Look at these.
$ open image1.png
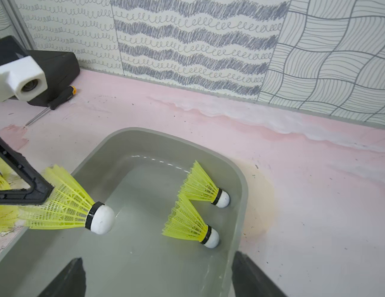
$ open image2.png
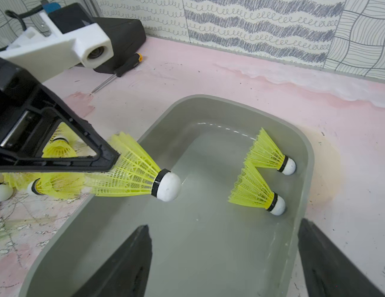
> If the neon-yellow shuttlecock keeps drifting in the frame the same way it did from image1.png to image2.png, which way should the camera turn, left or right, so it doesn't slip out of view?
Right
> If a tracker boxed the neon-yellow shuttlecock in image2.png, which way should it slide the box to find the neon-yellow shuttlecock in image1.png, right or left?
Left
